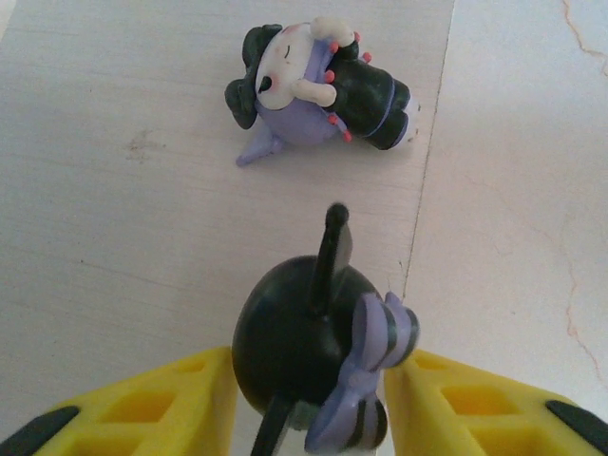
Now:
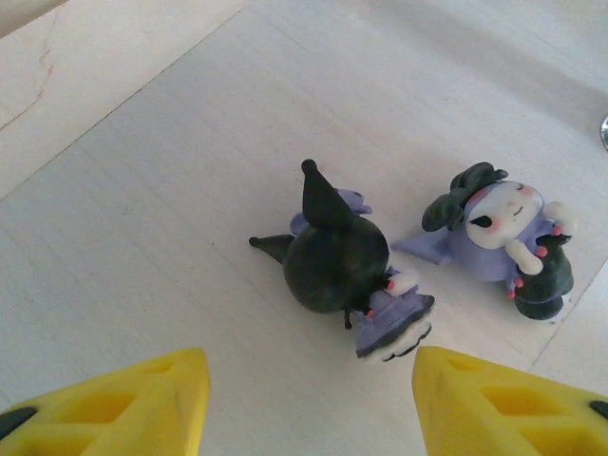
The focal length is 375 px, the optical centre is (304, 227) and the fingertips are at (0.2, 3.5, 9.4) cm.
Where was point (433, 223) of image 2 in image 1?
[244, 118]
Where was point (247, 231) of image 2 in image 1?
[107, 231]
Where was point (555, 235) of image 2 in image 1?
[335, 52]
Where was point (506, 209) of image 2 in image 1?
[276, 57]
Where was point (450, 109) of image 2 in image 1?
[233, 6]
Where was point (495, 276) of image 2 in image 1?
[322, 130]
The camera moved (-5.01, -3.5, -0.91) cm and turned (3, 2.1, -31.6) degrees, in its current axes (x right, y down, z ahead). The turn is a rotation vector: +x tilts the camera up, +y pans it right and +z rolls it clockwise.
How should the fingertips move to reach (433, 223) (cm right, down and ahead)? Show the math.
Same point in image 1: (244, 118)
Lens distortion: small
Corrected for the turn = (244, 118) rotated by (-3, -2.1, 31.6) degrees = (292, 119)
Parallax in x = 292 - 433 = -141 px
Pixels from centre = 292 - 304 = -12 px
Depth = (focal length · move right - pixels from centre · move ahead) / parallax = (375 · (-5.01) - (-12) · (-0.91)) / (-141) = (-1878.75 - 10.92) / (-141) = -1889.67 / (-141) = 13.4 cm
Right of the camera = (x - centre x) · depth / focal length = (433 - 304) · 13.4 / 375 = 4.6 cm
Down from the camera = (y - centre y) · depth / focal length = (223 - 227) · 13.4 / 375 = -0.1 cm
Offset = (right, down, depth) - fingertips = (4.6, -0.1, 13.4) - (0.2, 3.5, 9.4) = (4.4, -3.6, 4.0) cm
Would the fingertips close on that exact spot? no
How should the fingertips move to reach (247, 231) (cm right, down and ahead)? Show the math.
Same point in image 1: (107, 231)
Lens distortion: small
Corrected for the turn = (107, 231) rotated by (-3, -2.1, 31.6) degrees = (113, 141)
Parallax in x = 113 - 247 = -134 px
Pixels from centre = 113 - 304 = -191 px
Depth = (focal length · move right - pixels from centre · move ahead) / parallax = (375 · (-5.01) - (-191) · (-0.91)) / (-134) = (-1878.75 - 173.81) / (-134) = -2052.56 / (-134) = 15.3 cm
Right of the camera = (x - centre x) · depth / focal length = (247 - 304) · 15.3 / 375 = -2.3 cm
Down from the camera = (y - centre y) · depth / focal length = (231 - 227) · 15.3 / 375 = 0.2 cm
Offset = (right, down, depth) - fingertips = (-2.3, 0.2, 15.3) - (0.2, 3.5, 9.4) = (-2.5, -3.3, 5.9) cm
Would the fingertips close on that exact spot? no
